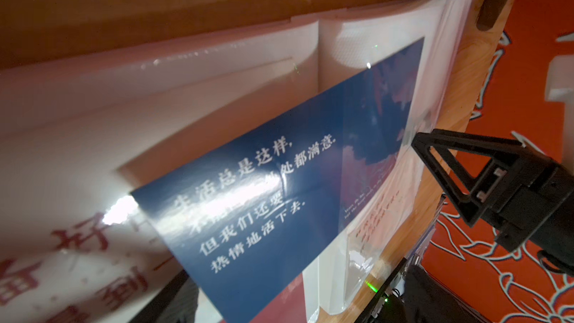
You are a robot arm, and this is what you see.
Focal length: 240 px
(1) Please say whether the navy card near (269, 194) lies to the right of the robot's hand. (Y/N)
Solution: N
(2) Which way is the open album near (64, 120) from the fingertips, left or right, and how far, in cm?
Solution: left by 5.6 centimetres
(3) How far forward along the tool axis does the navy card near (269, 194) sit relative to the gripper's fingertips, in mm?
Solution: about 19 millimetres
